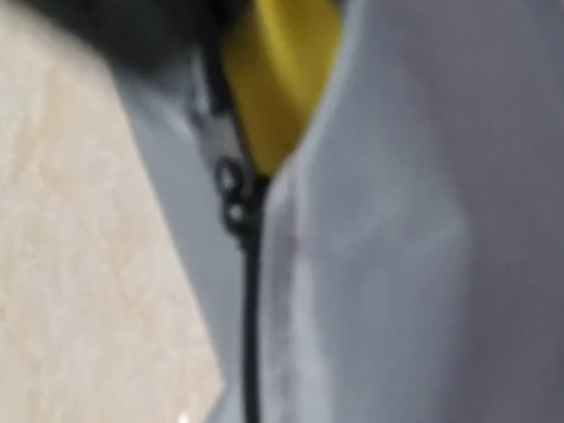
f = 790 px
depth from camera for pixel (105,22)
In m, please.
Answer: Maybe 0.107 meters.
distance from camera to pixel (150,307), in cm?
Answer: Close to 25.3 centimeters.
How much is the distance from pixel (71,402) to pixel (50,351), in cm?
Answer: Straight line: 2.1 centimeters.
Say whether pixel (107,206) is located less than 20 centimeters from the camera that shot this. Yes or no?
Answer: no
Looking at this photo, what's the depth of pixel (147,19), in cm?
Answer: About 10.4 centimeters.
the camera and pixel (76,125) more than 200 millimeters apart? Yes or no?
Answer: yes
